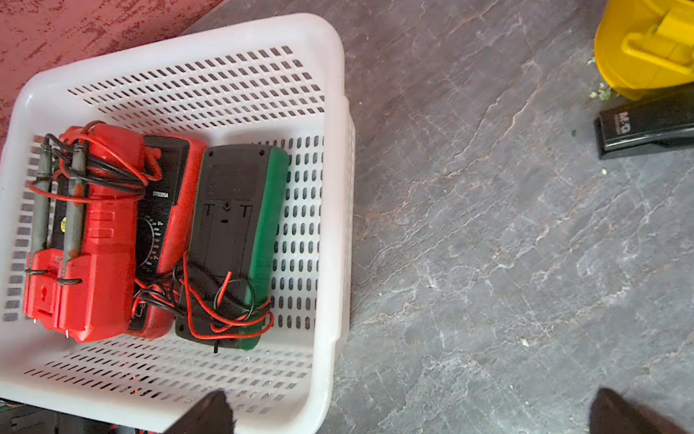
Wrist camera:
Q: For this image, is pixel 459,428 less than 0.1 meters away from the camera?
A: No.
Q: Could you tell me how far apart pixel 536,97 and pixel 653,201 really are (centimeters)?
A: About 11.3 centimeters.
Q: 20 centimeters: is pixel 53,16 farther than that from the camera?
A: Yes.
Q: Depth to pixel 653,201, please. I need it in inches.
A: About 9.2 inches.
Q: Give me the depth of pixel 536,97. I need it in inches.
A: About 10.9 inches.
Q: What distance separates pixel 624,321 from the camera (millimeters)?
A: About 236 millimeters.
